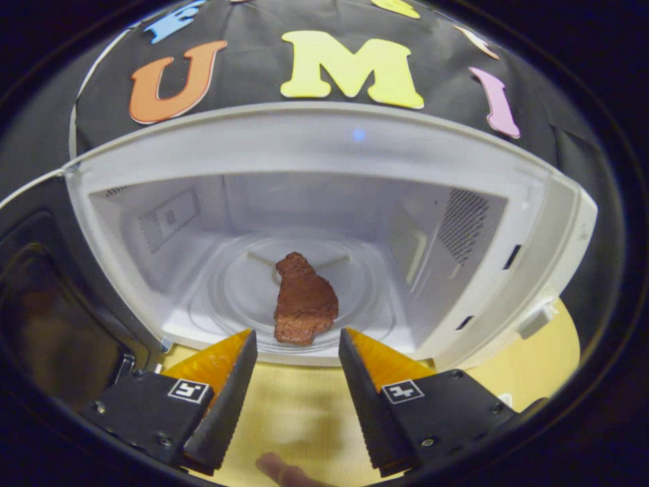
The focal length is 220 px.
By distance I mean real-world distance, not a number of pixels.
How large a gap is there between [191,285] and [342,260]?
208 mm

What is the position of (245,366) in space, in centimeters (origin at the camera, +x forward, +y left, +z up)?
(9.4, 4.0, -7.6)

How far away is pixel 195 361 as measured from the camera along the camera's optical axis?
0.262 ft

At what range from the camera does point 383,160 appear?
90mm

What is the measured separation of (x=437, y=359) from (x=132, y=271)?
33.4cm

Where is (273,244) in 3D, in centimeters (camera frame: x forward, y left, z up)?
(32.5, 7.8, -0.2)

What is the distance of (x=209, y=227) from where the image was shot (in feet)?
1.026

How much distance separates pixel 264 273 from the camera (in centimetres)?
27.2

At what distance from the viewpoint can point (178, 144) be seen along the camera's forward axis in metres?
0.080

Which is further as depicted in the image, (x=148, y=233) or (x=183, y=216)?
(x=183, y=216)

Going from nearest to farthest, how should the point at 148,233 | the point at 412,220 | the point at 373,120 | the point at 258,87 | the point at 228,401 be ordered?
the point at 228,401 < the point at 373,120 < the point at 148,233 < the point at 412,220 < the point at 258,87

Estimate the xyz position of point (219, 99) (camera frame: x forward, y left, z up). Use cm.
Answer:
(34.4, 21.8, 37.6)

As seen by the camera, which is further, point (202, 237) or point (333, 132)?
point (202, 237)

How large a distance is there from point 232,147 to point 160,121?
0.478m

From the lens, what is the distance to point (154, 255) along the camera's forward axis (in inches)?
6.81

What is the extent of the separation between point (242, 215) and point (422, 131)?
1.168 feet

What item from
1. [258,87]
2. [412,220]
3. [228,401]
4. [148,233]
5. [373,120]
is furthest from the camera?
[258,87]

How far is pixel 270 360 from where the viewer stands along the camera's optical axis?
0.195 meters

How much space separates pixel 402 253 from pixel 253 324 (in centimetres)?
19.7

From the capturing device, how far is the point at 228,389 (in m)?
0.065

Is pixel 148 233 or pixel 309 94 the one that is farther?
pixel 309 94

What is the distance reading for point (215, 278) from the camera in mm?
251

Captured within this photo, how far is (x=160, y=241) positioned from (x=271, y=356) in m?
0.184
